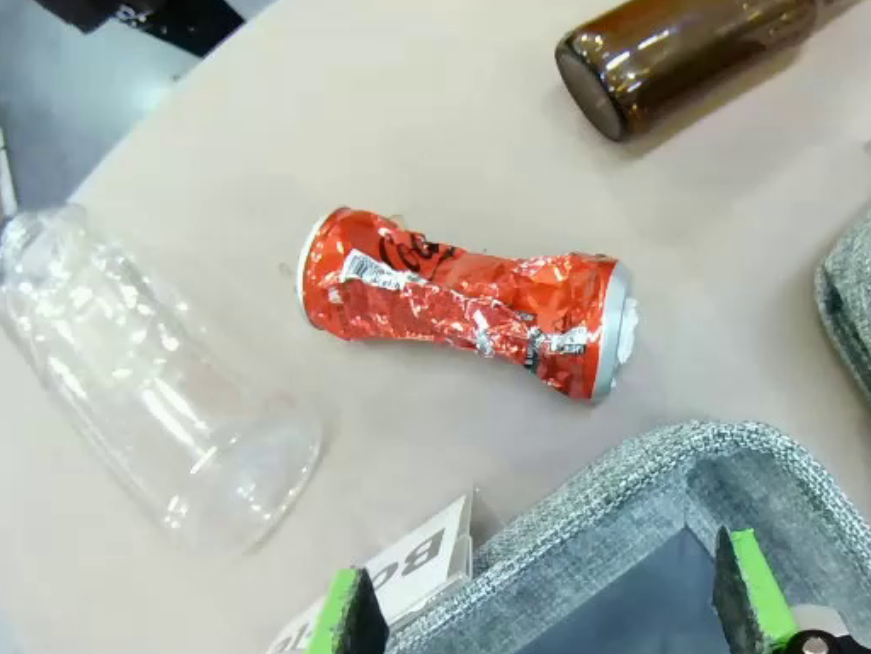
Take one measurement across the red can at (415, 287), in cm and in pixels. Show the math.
Actual size ≈ 12.6 cm
Edges: (299, 262), (631, 336)
Size in pixels = √((631 − 299)² + (336 − 262)²) = 340 px
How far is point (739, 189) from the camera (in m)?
0.247
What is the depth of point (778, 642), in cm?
9.5
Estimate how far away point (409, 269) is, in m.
0.222
